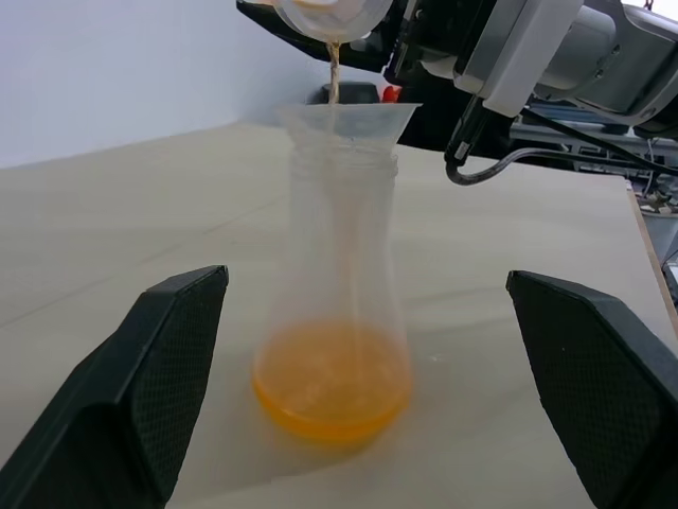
Relative to the camera, is pixel x=664, y=137 farther off than pixel x=208, y=354? Return a boolean.
Answer: true
Compare the depth of pixel x=189, y=304 and pixel x=382, y=407. Which is farther?
Answer: Pixel x=382, y=407, I'd say.
Check which of pixel x=353, y=16 and pixel x=642, y=234 is farther from the camera.
Answer: Farther: pixel x=642, y=234
In the actual world, pixel x=664, y=137 is how far from pixel x=353, y=16?
Answer: It comes to 204 mm.
How far does the camera sit from pixel x=128, y=350?
Answer: The camera is 62 mm from pixel x=128, y=350.
How far would I have to move to get from pixel x=642, y=234 to pixel x=382, y=407 in a straight line?
Answer: I'd say 425 mm.
